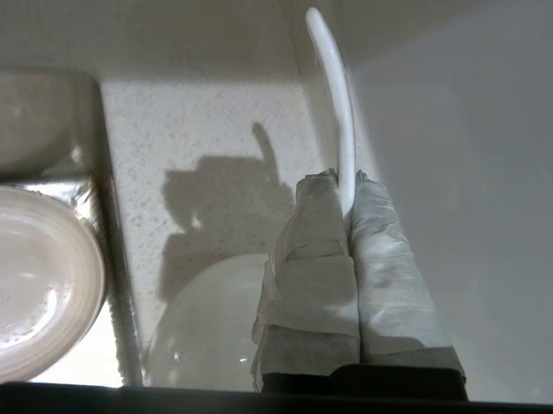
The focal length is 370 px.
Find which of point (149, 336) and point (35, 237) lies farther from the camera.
point (35, 237)
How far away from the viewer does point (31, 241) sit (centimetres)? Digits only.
42.4
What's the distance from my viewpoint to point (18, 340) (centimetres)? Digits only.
40.1
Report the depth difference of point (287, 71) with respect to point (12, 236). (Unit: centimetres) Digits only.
-7.8
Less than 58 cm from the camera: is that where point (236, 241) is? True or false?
true
